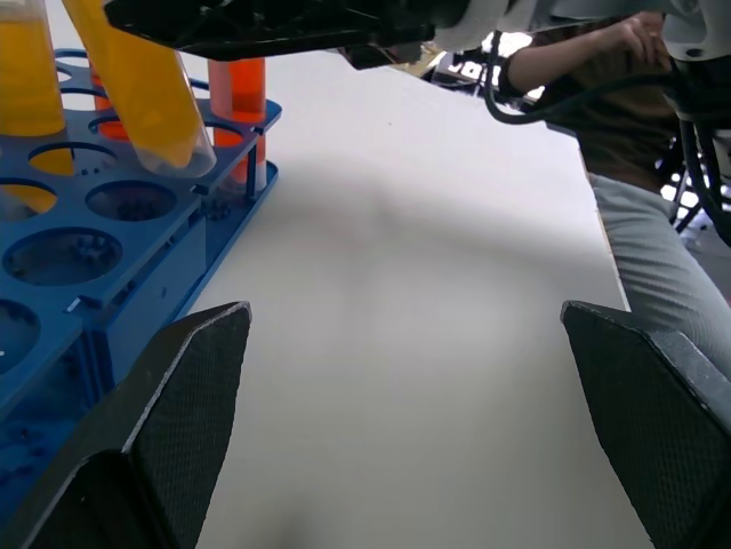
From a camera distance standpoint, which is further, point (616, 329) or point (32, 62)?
point (32, 62)

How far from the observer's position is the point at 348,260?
23.7 cm

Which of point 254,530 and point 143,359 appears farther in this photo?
point 254,530

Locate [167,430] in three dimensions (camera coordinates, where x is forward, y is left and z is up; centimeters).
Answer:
(6.3, 2.8, -2.2)

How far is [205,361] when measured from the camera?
7.7cm

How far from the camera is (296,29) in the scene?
5.71 inches

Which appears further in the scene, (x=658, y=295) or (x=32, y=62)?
(x=658, y=295)

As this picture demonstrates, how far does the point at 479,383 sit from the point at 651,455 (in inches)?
4.66

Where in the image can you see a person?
[617, 80]

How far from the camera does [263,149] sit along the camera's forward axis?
0.812ft

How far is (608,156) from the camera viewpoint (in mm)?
945

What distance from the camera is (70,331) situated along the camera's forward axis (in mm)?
109

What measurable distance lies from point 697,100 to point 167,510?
287 mm

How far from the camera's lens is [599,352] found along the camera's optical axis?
0.278 ft

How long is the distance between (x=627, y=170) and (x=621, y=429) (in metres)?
1.034

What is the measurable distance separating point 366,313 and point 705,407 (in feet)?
0.503

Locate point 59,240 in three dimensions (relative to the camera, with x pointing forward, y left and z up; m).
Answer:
(0.143, 0.099, 0.012)

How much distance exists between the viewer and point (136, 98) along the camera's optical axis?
162 mm
